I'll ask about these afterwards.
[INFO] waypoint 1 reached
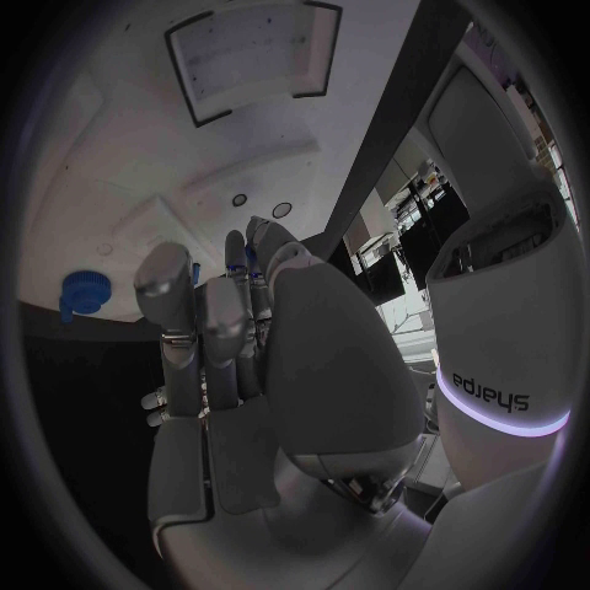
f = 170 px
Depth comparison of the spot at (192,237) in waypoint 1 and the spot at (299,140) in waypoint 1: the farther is the spot at (192,237) in waypoint 1.
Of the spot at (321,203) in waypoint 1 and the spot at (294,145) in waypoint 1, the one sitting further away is the spot at (321,203) in waypoint 1.
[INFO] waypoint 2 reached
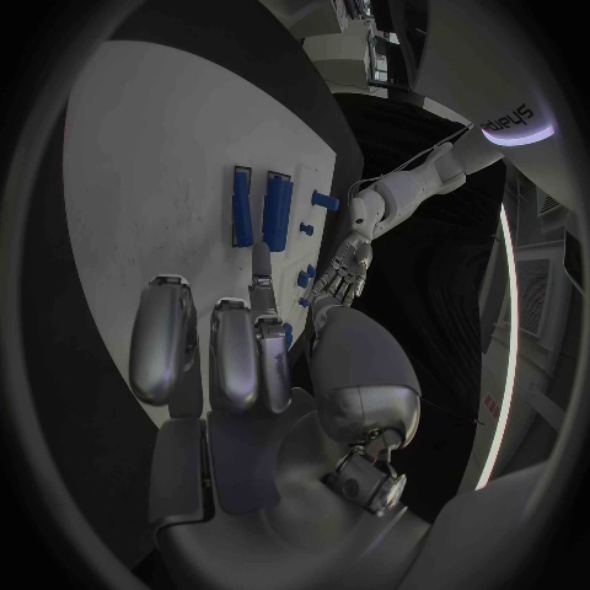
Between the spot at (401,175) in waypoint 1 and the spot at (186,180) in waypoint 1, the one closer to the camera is the spot at (186,180) in waypoint 1.
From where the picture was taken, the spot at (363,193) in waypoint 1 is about 219 mm away.
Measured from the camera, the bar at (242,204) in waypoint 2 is 129 mm away.
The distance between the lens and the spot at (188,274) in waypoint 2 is 118 mm.
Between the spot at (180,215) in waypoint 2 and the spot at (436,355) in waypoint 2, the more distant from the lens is the spot at (436,355) in waypoint 2.
